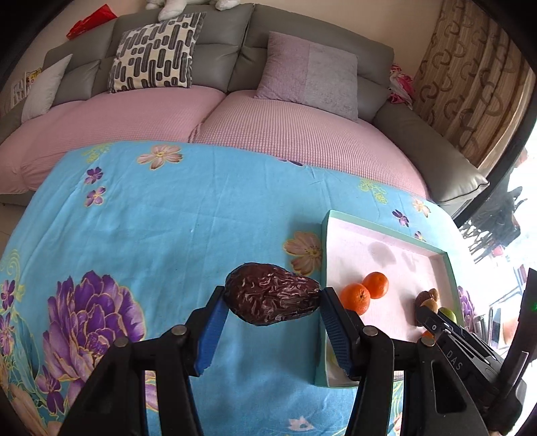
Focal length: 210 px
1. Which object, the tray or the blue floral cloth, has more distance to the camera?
The tray
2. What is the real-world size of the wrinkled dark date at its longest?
53 millimeters
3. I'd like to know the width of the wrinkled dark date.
33 millimeters
